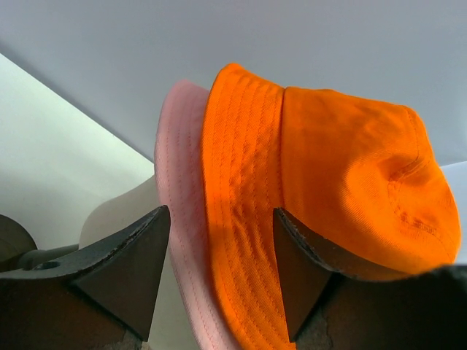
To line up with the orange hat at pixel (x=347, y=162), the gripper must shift right.
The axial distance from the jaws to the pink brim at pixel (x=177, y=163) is 2.4 cm.
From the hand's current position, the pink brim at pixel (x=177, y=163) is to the left.
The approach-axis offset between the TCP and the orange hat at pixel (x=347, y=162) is 2.8 cm.
